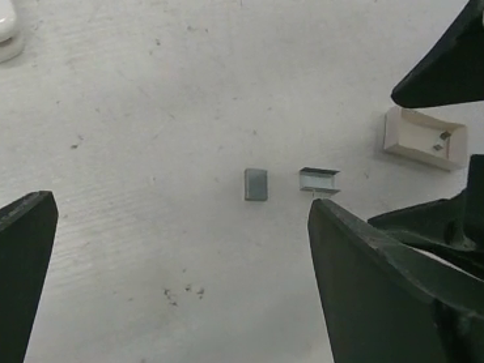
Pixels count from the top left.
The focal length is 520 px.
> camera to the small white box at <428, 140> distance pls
I'd estimate 34.5 centimetres.
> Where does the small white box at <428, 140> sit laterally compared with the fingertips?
Probably 15.8 centimetres right.
